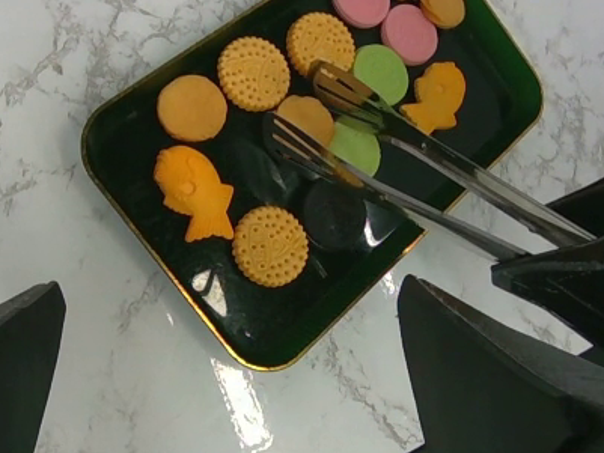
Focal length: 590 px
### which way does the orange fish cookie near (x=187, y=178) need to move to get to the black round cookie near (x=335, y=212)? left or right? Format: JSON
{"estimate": "right"}

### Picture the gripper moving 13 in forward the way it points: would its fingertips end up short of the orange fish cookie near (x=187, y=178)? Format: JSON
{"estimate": false}

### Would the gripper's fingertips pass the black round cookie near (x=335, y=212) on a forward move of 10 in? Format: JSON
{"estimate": true}

